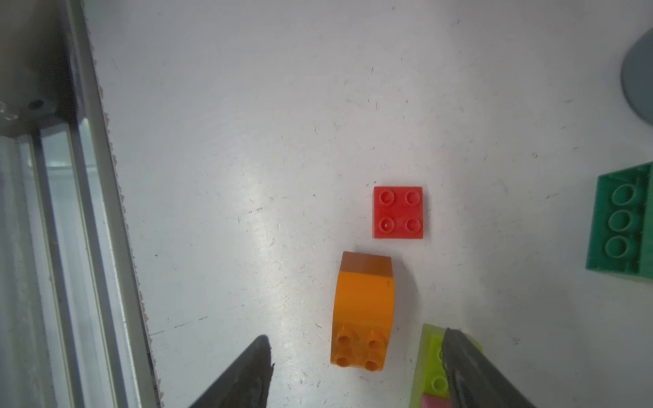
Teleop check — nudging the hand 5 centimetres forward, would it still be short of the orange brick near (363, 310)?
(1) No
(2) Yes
1
